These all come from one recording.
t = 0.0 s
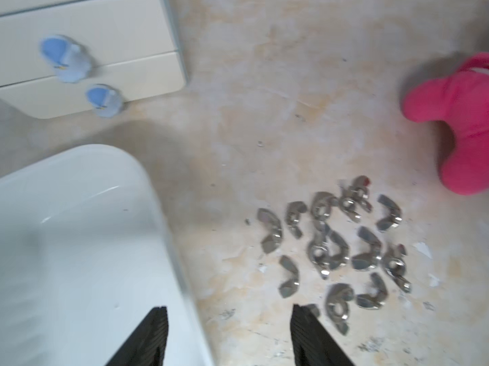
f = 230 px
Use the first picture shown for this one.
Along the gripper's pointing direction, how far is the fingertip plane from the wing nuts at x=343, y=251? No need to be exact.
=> Around 4 inches forward.
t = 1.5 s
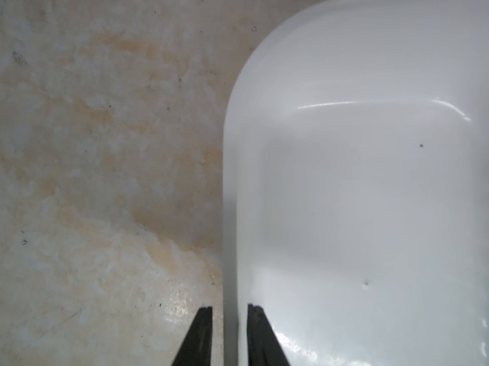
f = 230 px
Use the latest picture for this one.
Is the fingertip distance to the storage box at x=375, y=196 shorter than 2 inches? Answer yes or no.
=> no
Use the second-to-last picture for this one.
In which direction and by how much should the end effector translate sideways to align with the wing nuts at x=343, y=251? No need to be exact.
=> 4 inches to the right, more or less.
